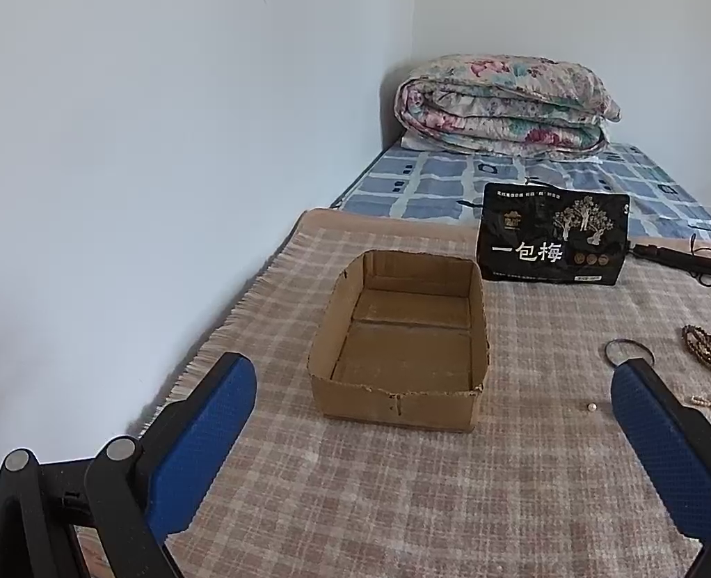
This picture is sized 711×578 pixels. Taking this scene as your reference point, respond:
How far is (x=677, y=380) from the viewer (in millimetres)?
403

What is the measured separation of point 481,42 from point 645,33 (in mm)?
734

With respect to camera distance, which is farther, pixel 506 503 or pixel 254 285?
pixel 254 285

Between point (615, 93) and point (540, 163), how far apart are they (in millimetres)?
687

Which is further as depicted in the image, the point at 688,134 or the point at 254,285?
the point at 688,134

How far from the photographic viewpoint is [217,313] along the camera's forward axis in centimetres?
59.0

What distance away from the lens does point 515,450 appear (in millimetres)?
377

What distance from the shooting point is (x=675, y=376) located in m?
0.41

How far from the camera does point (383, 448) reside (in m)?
0.40

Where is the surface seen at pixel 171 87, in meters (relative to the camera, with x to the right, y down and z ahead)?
(-0.216, -0.214, 0.413)

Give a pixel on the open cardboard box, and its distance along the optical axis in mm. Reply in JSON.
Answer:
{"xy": [402, 341], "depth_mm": 523}

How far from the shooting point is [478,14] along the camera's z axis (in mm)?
1439

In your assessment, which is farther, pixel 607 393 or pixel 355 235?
pixel 355 235

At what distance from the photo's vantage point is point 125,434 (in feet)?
1.34

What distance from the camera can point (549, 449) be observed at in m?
0.37

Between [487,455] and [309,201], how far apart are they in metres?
0.64

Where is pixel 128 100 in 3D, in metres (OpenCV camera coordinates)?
(-0.236, -0.175, 0.356)

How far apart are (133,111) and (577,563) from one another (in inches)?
22.69

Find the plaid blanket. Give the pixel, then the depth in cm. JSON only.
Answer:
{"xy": [428, 529], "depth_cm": 32.0}
